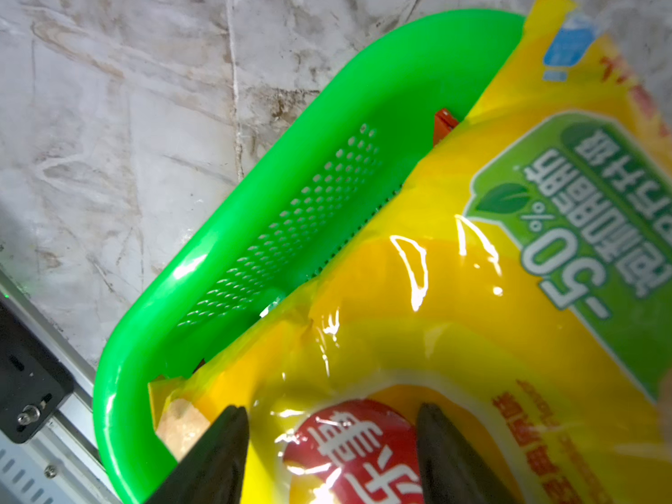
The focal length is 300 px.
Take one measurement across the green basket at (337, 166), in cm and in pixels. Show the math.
Real span: about 23.4 cm
Edges: (100, 451), (465, 10)
Apparent span = sqrt((465 - 100)^2 + (451 - 10)^2) = 572 px
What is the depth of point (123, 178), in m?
0.229
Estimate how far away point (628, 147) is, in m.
0.077
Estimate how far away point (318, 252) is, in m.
0.202
